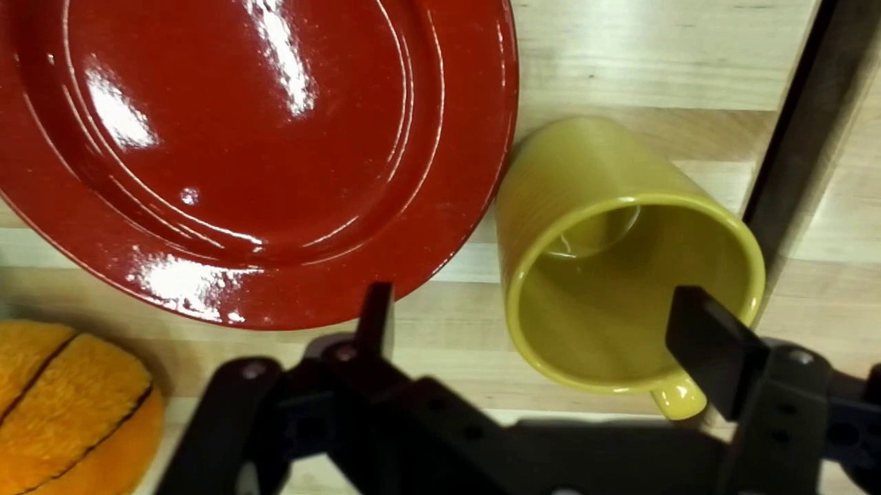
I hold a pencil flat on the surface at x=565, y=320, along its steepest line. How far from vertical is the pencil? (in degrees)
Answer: Roughly 1 degree
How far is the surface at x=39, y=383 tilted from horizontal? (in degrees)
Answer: Roughly 79 degrees
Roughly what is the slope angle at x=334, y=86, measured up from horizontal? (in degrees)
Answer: Roughly 3 degrees
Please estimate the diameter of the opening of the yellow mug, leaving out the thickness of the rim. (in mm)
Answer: Roughly 79 millimeters
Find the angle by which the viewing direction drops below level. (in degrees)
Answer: Roughly 59 degrees
